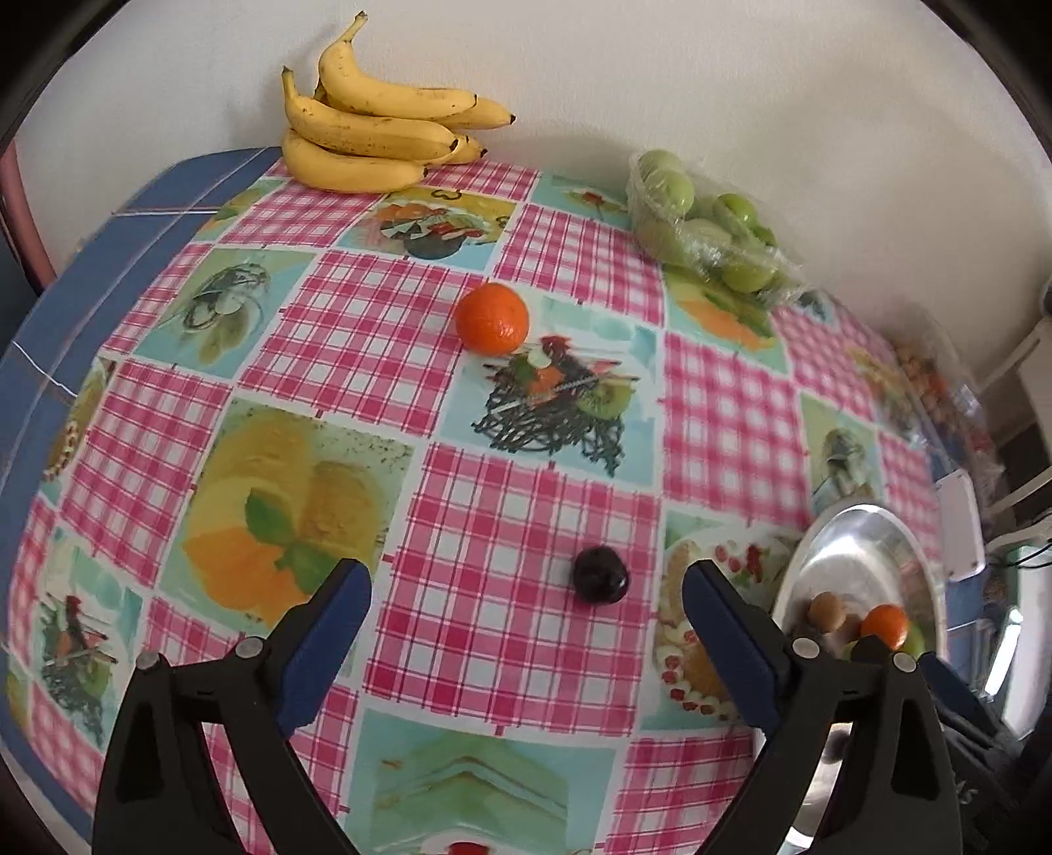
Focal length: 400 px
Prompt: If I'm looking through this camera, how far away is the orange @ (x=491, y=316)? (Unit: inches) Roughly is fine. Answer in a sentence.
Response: The range from the camera to the orange @ (x=491, y=316) is 8 in.

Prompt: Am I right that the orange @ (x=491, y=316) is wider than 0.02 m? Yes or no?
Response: Yes

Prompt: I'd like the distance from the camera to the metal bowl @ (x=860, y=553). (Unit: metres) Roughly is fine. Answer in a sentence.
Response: The z-distance from the camera to the metal bowl @ (x=860, y=553) is 0.21 m.

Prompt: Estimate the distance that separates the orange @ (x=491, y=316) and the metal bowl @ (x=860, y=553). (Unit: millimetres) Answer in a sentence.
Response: The real-world distance between the orange @ (x=491, y=316) and the metal bowl @ (x=860, y=553) is approximately 296 mm.

